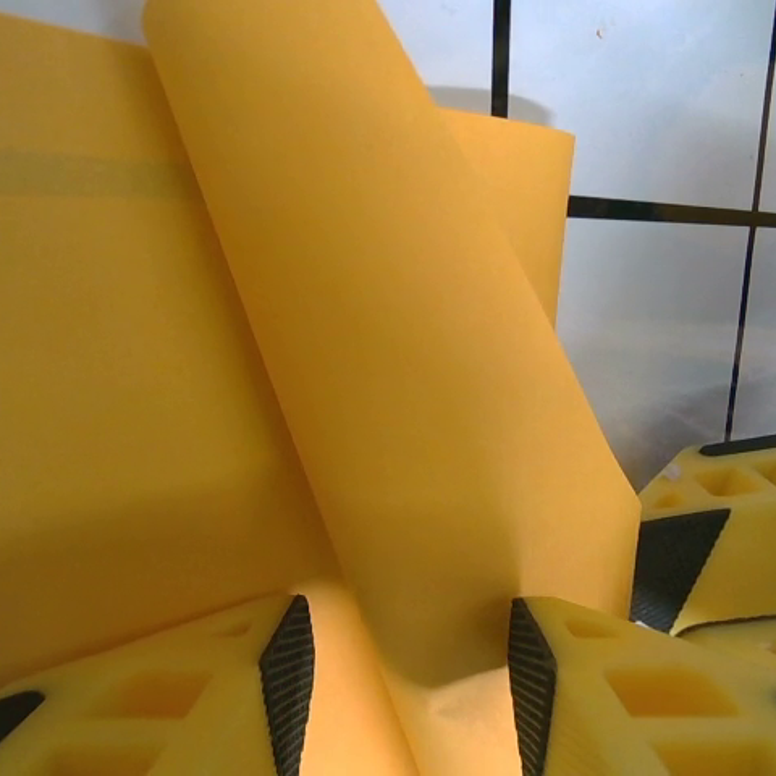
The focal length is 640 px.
What movement along the gripper's own three axes takes its tips to the paper near (80, 404)? Answer in cm. Round it. Spell it out.
Answer:
Left four centimetres, up four centimetres, back one centimetre.
